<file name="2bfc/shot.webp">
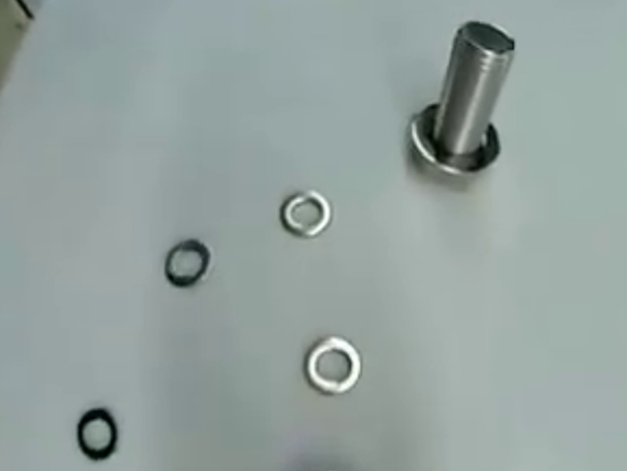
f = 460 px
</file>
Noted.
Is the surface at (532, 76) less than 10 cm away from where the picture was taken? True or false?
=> false
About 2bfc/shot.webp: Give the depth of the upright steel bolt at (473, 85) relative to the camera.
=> 13.9 cm
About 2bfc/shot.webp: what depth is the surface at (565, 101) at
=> 20.4 cm
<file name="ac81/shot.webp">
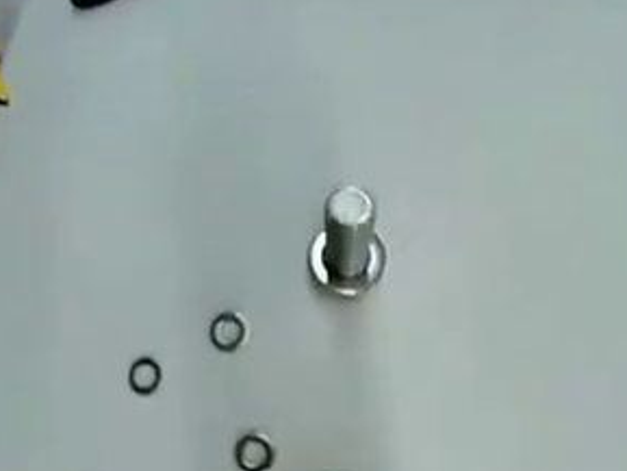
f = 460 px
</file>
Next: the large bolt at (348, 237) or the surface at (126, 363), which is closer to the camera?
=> the large bolt at (348, 237)
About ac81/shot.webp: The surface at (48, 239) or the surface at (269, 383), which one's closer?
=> the surface at (269, 383)
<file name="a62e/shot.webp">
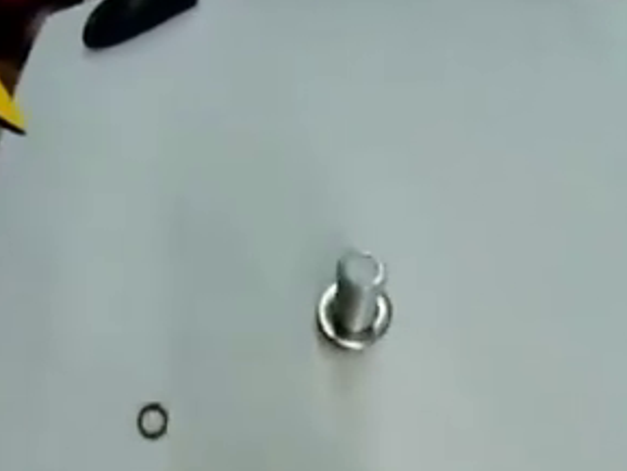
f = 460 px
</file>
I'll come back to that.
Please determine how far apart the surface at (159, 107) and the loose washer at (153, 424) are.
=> 22.3 cm
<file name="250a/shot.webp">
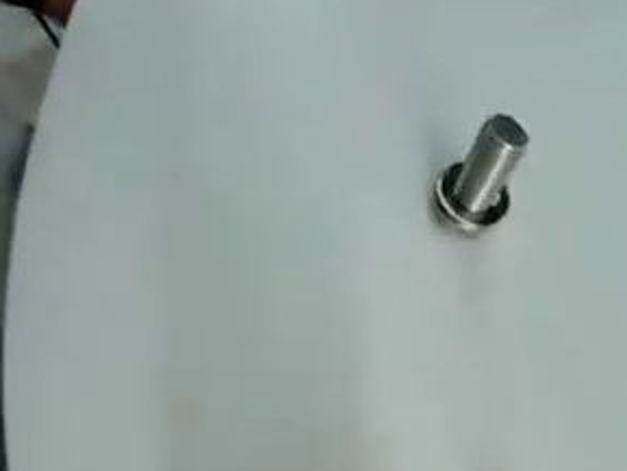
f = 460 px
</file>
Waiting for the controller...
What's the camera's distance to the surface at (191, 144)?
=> 24.8 cm
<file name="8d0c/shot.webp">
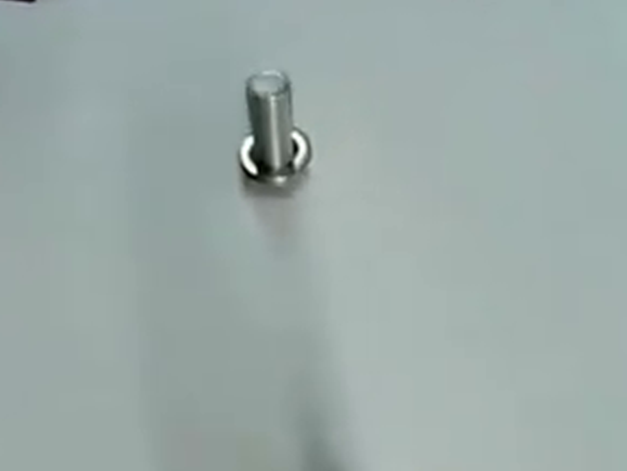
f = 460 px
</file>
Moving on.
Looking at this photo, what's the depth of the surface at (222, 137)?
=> 25.7 cm
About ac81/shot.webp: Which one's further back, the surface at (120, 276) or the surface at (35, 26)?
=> the surface at (35, 26)
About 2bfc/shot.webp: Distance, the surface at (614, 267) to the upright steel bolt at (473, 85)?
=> 9.5 cm
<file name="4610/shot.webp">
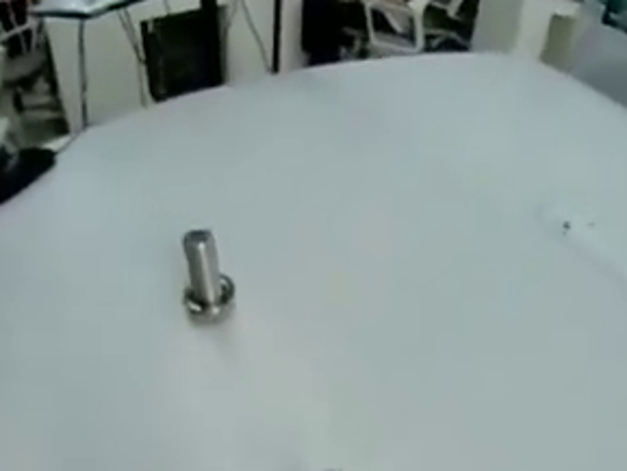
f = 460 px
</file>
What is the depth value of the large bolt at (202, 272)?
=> 29.1 cm
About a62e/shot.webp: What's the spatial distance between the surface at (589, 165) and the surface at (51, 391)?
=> 38.4 cm
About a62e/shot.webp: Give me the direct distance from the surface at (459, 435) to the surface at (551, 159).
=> 20.6 cm
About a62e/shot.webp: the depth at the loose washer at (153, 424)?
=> 20.9 cm
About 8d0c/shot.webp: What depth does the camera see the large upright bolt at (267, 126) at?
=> 20.1 cm
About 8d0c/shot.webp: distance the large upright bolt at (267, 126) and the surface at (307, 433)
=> 13.6 cm
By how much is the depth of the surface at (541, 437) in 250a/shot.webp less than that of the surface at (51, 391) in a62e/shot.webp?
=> 4.4 cm
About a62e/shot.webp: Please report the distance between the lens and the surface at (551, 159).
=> 29.6 cm
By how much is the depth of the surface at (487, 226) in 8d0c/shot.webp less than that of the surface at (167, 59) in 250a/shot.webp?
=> 4.8 cm
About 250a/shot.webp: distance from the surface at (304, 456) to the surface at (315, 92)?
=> 19.6 cm
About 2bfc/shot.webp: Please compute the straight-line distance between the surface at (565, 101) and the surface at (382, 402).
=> 17.6 cm
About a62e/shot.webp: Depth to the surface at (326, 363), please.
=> 22.5 cm
